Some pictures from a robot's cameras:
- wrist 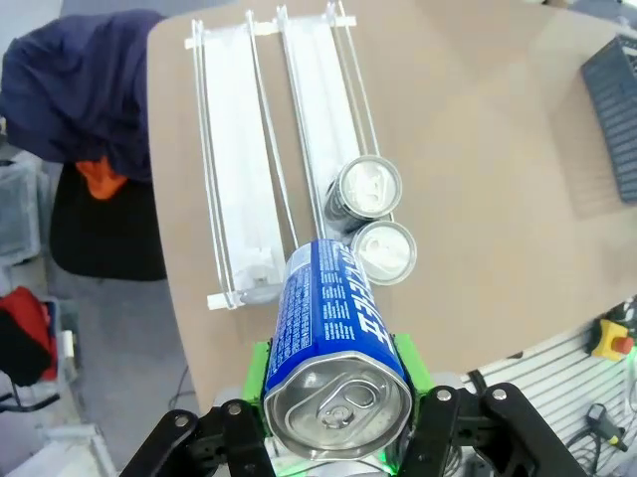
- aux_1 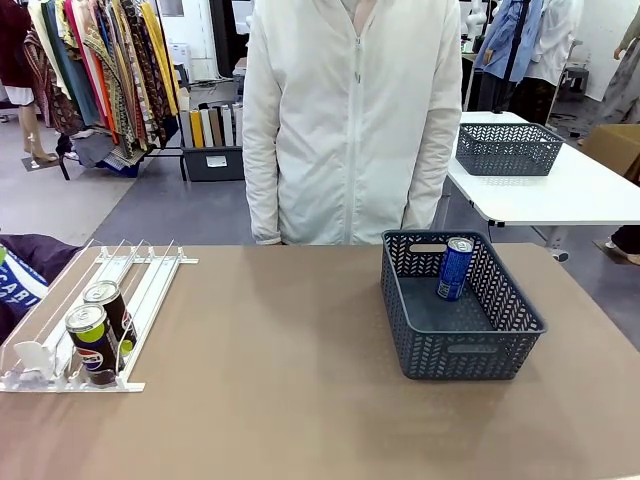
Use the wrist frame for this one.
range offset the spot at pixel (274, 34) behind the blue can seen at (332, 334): 32cm
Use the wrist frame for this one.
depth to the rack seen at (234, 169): 42cm
